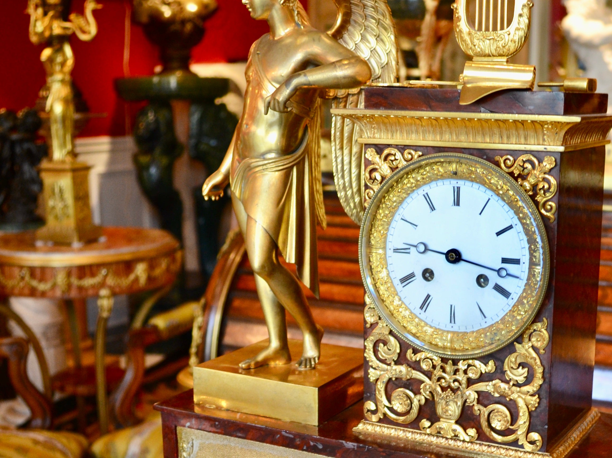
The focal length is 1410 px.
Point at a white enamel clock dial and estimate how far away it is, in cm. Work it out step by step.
Position in the image: (454, 254)
Opposite edges: (418, 161), (492, 349)
Size in the image = √((492 − 418)² + (349 − 161)²) = 202 px
Physical size ≈ 15.2 cm
Distance = focal length × physical size / size in the image = 1410 × 15.2 / 202 = 106.1 cm
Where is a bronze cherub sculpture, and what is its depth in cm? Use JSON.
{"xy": [295, 133], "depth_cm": 111.6}
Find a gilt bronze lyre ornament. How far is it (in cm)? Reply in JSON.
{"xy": [493, 0], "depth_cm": 104.0}
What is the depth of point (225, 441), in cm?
116.0
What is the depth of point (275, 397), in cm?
114.0
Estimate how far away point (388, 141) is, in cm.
106.4
